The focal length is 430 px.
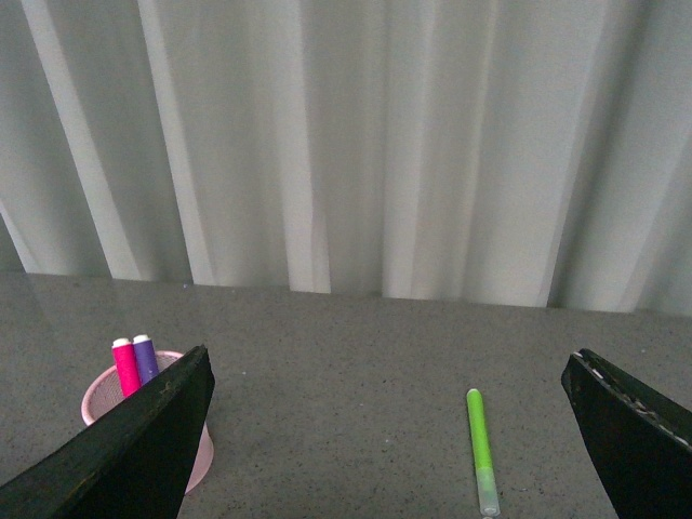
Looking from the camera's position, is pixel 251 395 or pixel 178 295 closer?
pixel 251 395

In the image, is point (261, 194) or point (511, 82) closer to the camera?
point (511, 82)

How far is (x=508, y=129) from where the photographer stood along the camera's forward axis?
1.746ft

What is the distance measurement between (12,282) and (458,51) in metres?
0.757

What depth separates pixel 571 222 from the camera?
23.08 inches

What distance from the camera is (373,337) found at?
1.855 ft

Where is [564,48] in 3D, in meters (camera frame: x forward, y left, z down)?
(0.465, -0.238, -0.237)

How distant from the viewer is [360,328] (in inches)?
23.01

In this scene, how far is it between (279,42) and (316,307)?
0.347 m

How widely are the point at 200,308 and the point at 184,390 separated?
57.1cm

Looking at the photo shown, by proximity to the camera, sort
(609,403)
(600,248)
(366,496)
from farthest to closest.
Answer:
(600,248) → (366,496) → (609,403)

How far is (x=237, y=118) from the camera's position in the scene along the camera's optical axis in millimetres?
573

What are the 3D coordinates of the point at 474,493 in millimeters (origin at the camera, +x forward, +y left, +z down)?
(375, -112, 201)

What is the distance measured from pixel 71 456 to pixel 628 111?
2.016 ft

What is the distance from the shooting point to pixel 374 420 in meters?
0.448

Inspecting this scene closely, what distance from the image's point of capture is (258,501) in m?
0.373

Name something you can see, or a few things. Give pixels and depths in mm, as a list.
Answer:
- green marker (480,448): 400 mm

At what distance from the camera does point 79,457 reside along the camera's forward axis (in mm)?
65
